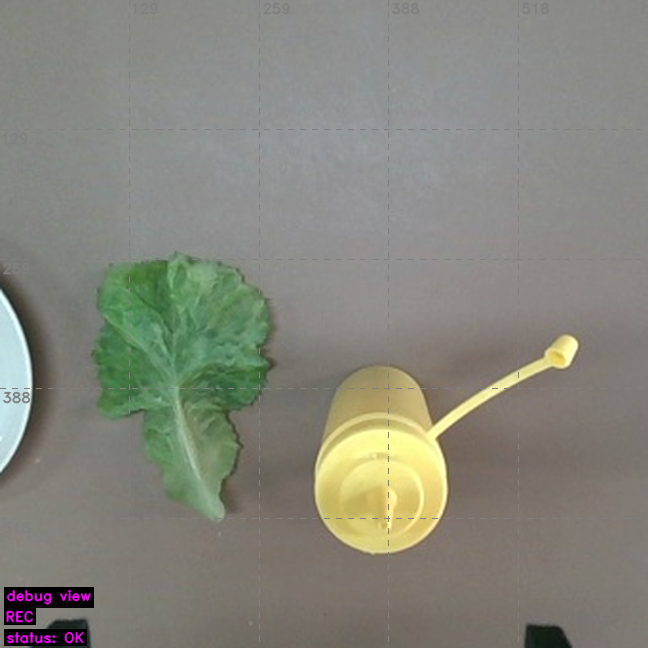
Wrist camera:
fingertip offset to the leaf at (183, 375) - 104 mm to the left, 23 mm up, 320 mm forward
